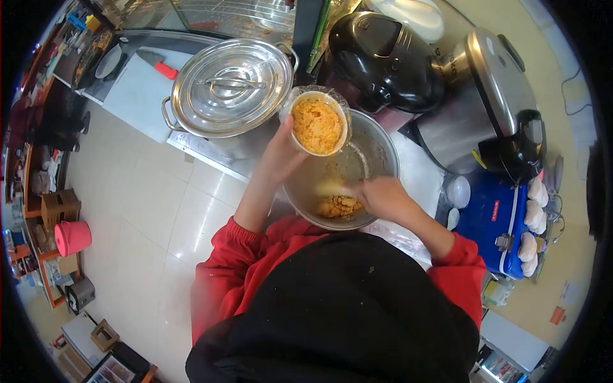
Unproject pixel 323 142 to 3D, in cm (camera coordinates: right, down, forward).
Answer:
(3.2, -7.0, 28.5)

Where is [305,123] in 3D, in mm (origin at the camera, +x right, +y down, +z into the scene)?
(5, -97, 277)

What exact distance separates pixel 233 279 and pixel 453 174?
669 mm

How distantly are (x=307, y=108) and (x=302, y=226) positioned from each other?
0.787 feet

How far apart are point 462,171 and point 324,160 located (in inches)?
18.02

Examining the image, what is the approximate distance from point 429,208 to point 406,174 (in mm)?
135

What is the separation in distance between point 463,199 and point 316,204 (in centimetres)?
50.0

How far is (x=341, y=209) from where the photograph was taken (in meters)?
0.461

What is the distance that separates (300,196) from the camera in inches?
17.17

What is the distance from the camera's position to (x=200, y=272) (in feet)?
0.964

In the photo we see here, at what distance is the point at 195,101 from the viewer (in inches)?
11.34

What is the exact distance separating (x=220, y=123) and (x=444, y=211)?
0.672 m

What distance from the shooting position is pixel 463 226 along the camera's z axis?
1.618 ft

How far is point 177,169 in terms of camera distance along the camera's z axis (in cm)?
118.2

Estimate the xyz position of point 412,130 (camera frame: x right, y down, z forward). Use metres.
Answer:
(0.332, -0.179, 0.506)

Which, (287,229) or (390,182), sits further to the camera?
(287,229)

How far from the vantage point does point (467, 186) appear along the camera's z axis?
494 millimetres

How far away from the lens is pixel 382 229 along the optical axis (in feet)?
1.575

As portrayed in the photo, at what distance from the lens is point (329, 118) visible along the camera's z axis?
0.278 m
